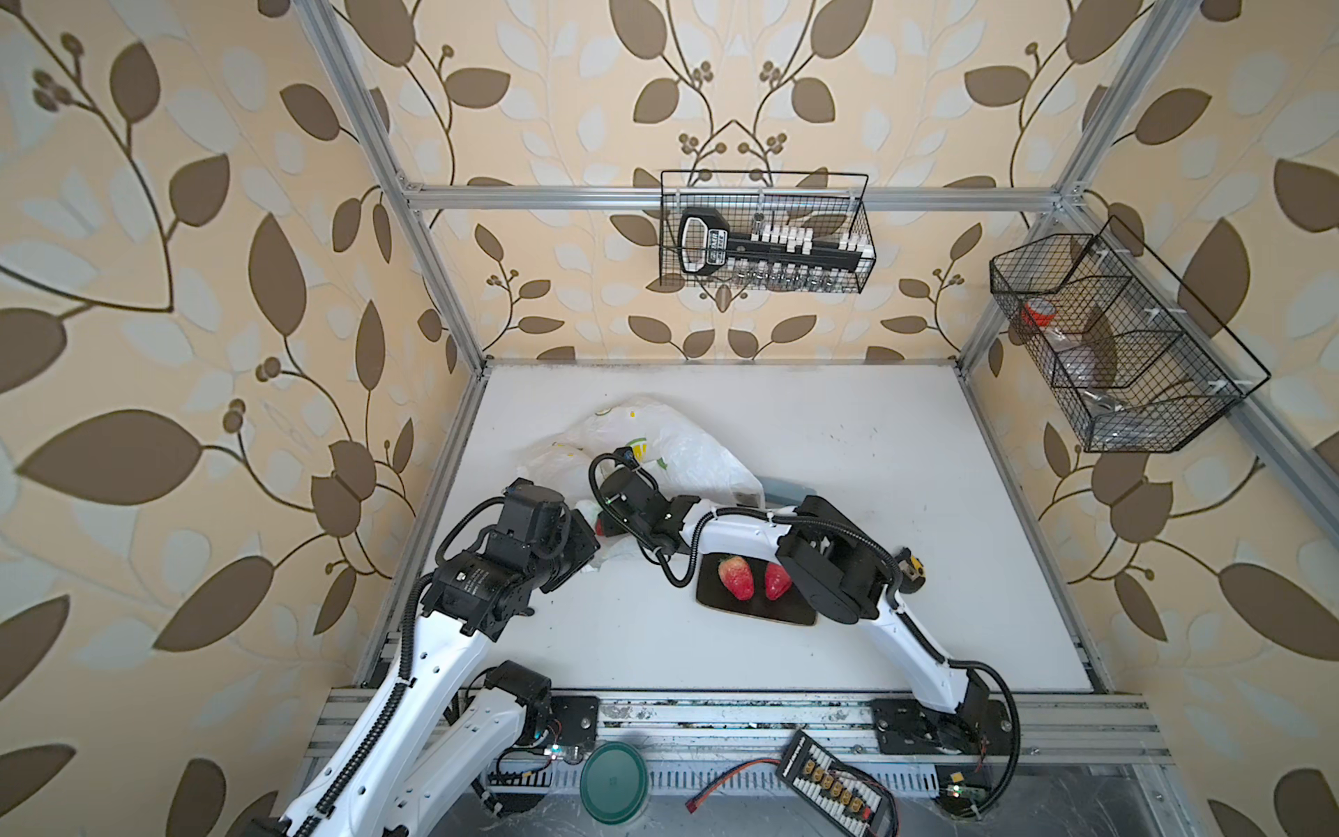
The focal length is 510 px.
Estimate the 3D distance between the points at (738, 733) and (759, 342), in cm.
79.8
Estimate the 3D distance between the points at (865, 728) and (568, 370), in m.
0.918
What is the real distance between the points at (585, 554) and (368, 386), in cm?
51.3
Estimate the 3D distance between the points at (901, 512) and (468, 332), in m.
1.014
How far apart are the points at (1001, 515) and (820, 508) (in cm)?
59.1
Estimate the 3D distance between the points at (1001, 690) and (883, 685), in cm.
16.1
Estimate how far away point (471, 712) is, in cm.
60.8
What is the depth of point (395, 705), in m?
0.432
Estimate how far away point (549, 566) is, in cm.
60.2
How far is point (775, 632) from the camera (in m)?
0.834
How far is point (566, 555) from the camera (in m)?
0.644
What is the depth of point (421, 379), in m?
1.053
